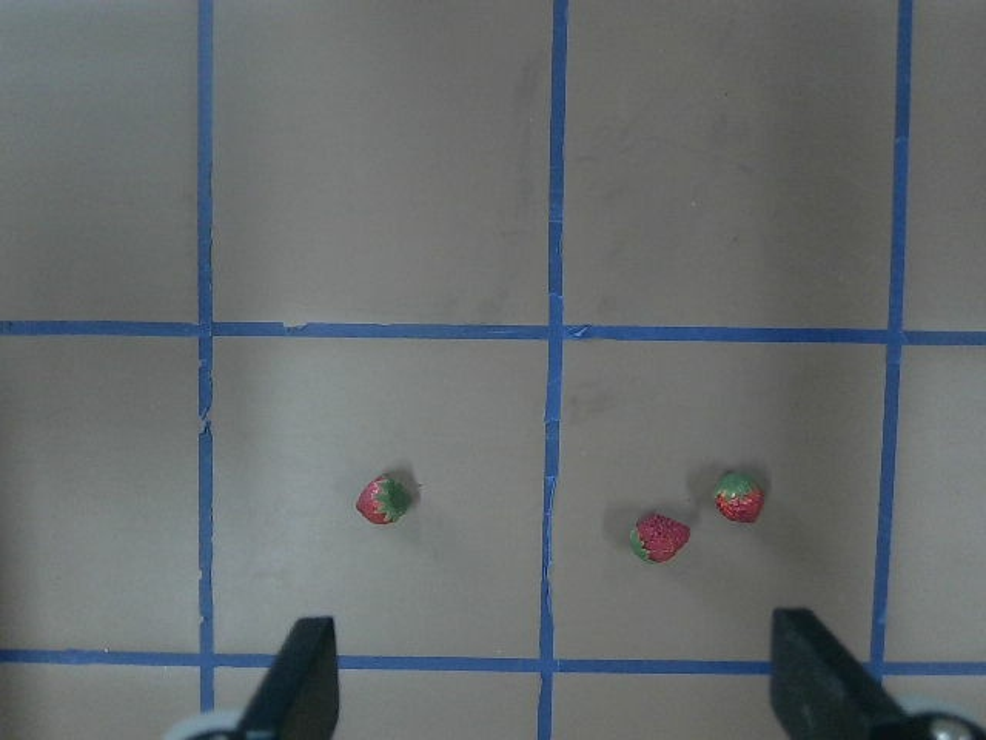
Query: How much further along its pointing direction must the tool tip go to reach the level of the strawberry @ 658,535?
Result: 31.0cm
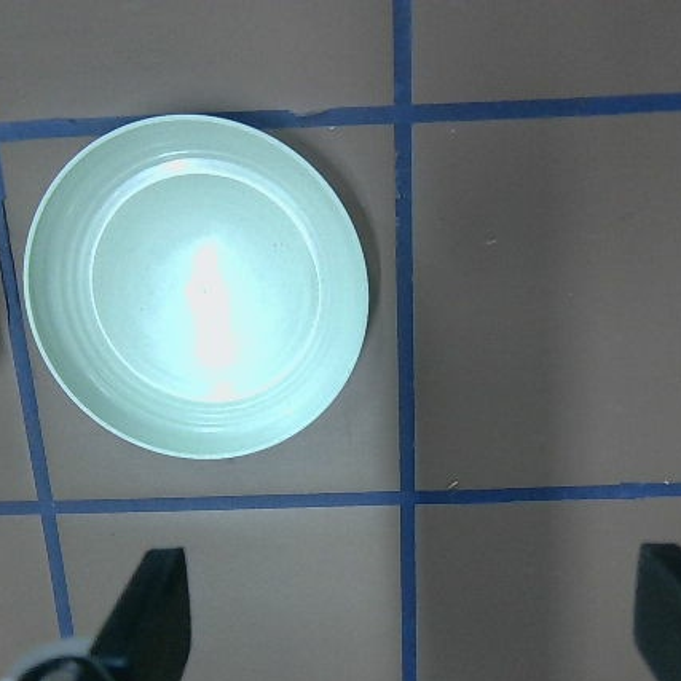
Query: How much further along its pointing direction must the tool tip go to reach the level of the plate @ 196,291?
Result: 29.5cm
